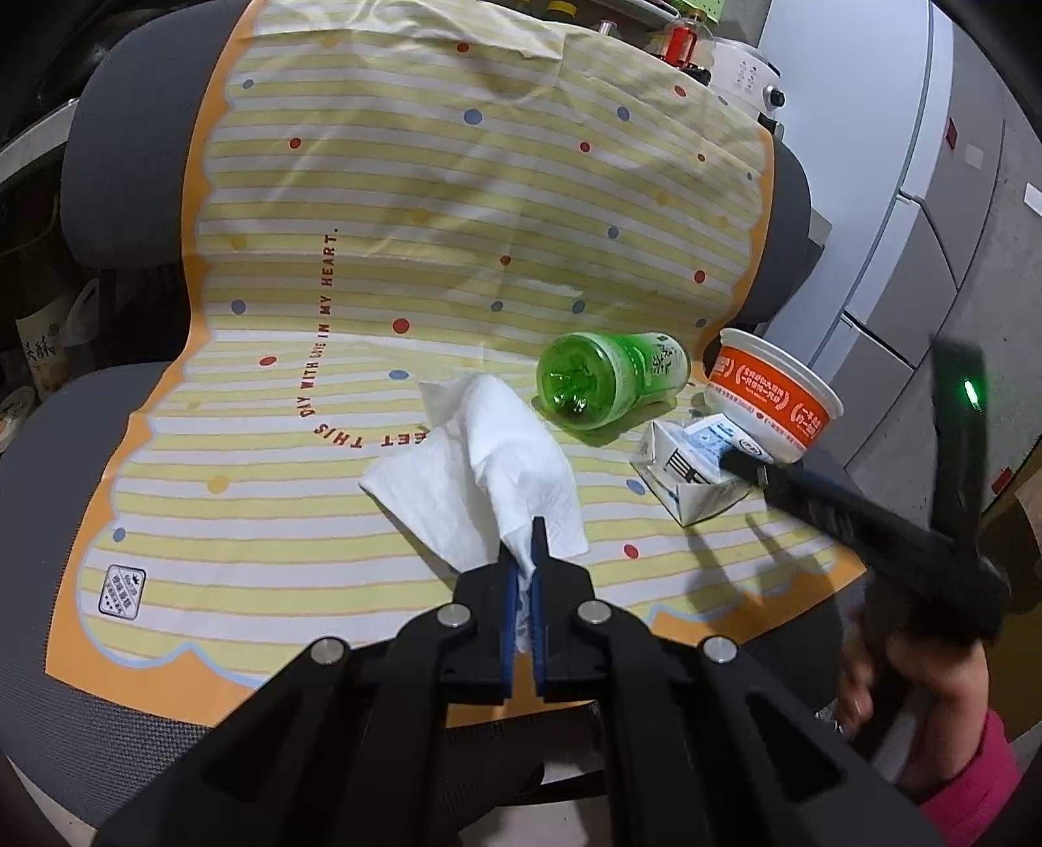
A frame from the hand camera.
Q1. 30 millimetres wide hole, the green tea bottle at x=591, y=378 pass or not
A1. no

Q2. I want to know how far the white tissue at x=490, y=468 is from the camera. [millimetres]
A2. Its depth is about 132 millimetres.

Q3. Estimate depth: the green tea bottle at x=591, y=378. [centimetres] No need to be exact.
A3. Looks like 26 centimetres.

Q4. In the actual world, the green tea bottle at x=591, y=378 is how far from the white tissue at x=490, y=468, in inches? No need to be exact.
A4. About 6 inches.

